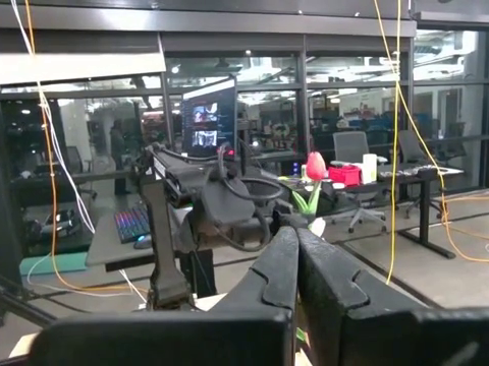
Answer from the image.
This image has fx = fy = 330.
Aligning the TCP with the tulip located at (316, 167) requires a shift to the right.
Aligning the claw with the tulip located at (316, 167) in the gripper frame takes 6.7 centimetres to the right and 11.3 centimetres down.
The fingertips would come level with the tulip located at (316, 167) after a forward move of 43.0 centimetres.
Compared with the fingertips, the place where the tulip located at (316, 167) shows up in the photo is higher.
